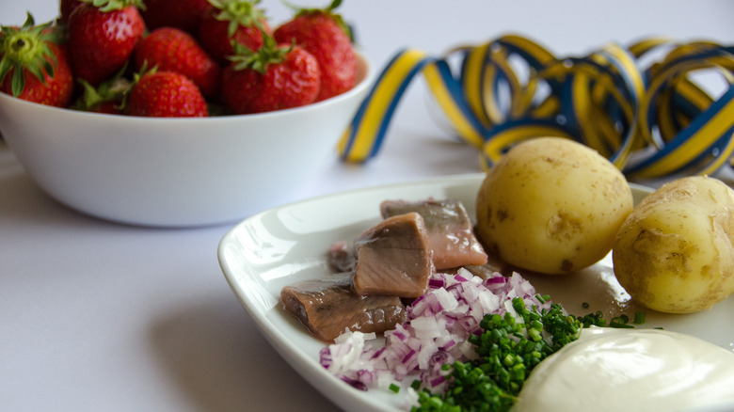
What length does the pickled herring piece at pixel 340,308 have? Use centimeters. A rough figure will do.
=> 4 cm
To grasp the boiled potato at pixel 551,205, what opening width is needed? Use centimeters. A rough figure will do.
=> 5 cm
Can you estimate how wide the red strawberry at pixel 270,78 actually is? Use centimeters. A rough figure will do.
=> 4 cm
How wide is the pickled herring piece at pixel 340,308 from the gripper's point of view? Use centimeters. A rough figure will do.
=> 2 cm
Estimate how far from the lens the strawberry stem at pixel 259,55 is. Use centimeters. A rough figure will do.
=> 39 cm
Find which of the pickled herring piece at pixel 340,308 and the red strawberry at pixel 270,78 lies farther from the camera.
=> the red strawberry
